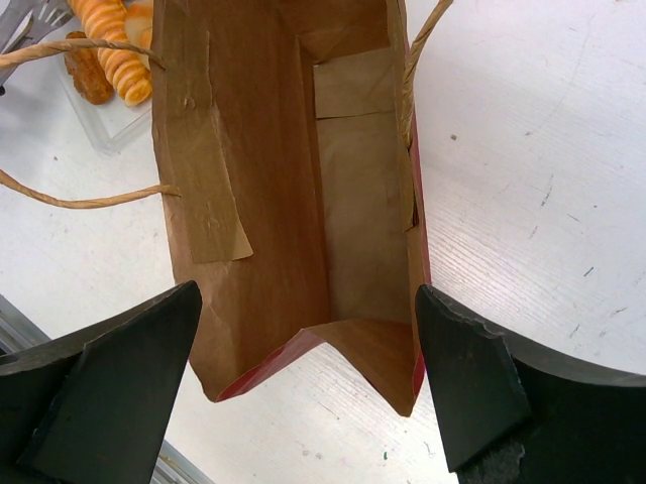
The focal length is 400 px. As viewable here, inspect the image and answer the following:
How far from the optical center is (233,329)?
214mm

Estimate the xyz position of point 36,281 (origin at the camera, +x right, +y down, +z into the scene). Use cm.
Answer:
(-40.2, 4.7, 54.9)

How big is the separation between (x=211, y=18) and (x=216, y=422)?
42.2cm

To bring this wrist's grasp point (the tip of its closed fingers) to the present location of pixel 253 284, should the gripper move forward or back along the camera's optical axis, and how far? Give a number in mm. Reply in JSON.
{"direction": "forward", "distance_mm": 96}

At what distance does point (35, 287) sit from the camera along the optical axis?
0.549m

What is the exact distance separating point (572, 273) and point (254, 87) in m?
0.348

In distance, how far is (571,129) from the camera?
1.302ft

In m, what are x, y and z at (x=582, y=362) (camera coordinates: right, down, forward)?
(0.053, 0.023, 0.080)

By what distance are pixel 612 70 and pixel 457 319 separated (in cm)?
43.0

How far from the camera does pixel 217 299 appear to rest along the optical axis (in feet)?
0.688

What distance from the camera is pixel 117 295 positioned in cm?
51.5

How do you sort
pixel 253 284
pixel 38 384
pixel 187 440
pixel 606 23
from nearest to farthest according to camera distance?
pixel 38 384, pixel 253 284, pixel 606 23, pixel 187 440

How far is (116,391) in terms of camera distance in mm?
91

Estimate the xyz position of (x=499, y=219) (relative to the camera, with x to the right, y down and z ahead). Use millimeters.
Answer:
(183, -30, 409)

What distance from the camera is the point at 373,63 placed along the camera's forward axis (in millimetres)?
448

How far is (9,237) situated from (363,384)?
0.542 m

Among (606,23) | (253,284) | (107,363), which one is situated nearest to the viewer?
(107,363)

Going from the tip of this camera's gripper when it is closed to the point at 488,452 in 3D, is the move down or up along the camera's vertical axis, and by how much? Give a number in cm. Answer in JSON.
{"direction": "down", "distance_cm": 2.8}

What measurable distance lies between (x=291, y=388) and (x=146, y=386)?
0.367 metres

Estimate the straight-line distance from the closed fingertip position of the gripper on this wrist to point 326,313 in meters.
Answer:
0.270

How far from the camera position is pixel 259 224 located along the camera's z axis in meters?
0.275

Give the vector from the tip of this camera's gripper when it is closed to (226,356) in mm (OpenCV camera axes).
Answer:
(-44, 39, 54)

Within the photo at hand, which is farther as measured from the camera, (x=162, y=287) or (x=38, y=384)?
(x=162, y=287)

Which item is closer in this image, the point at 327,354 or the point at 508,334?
the point at 508,334

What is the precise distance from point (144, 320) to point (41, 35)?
2.127ft

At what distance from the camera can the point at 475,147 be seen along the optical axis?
419 mm
